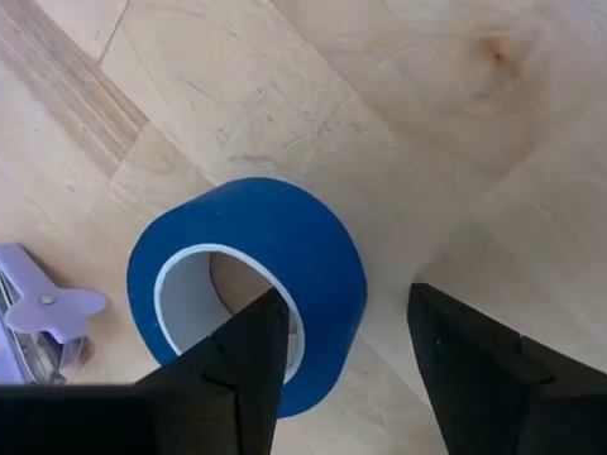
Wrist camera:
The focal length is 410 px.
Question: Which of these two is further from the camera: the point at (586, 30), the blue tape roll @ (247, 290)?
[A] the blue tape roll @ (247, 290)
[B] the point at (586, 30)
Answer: A

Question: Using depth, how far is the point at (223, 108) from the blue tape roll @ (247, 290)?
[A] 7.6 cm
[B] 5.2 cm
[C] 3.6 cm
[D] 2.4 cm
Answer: B

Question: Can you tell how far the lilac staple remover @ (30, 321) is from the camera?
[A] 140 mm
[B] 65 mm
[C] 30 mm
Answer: A

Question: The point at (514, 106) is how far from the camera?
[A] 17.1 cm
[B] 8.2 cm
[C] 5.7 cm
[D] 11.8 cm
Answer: B

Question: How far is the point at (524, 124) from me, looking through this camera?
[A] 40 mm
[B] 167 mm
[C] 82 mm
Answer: C

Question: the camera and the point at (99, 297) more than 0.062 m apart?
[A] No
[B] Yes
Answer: B

